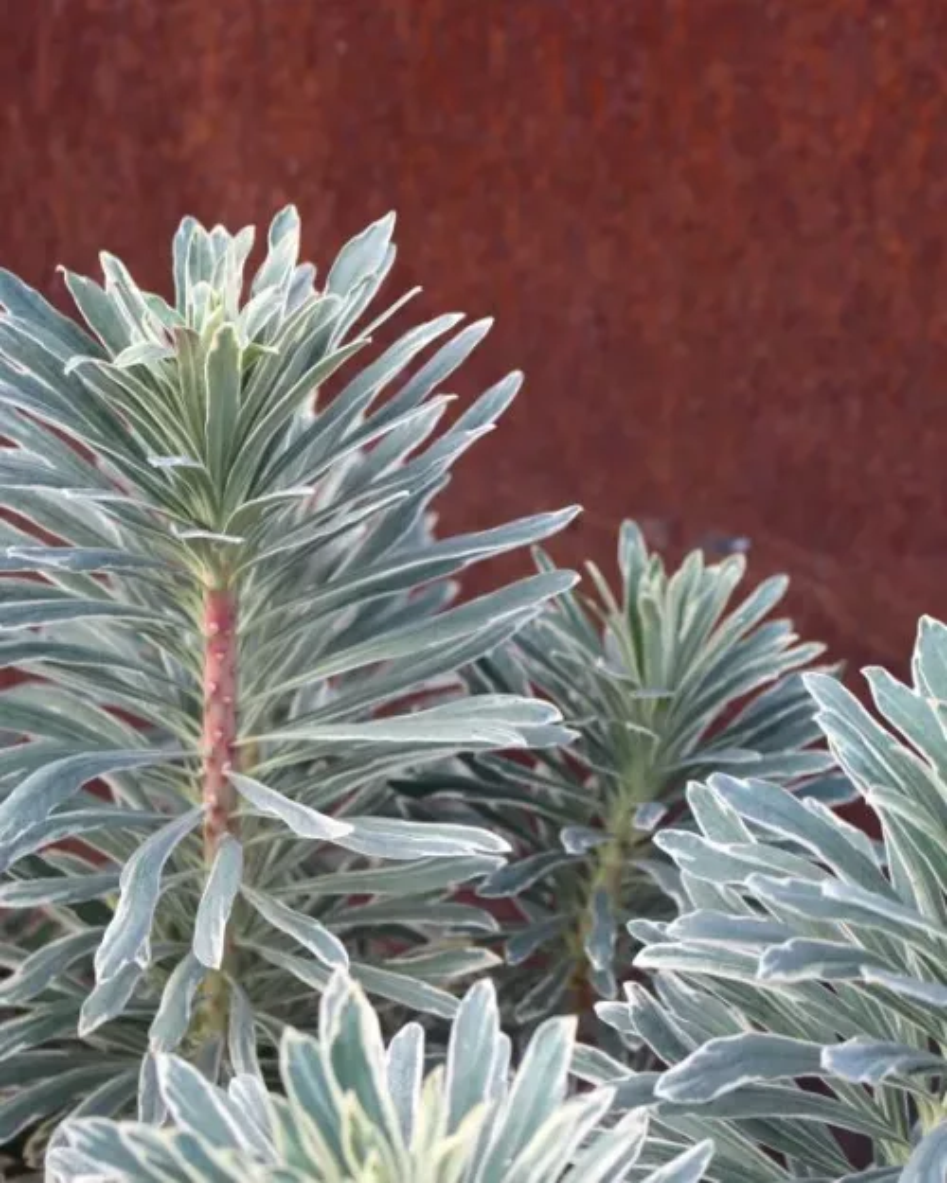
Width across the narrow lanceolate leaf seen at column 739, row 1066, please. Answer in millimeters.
14 mm

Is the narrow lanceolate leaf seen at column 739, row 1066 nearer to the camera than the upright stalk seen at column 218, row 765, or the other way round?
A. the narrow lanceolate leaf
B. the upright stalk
A. the narrow lanceolate leaf

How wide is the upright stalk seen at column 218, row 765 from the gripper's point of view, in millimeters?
9 mm

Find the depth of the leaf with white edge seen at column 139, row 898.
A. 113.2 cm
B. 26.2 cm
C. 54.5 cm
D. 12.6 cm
C. 54.5 cm

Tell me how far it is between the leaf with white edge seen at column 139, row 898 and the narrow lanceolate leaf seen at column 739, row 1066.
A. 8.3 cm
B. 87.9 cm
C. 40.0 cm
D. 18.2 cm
D. 18.2 cm

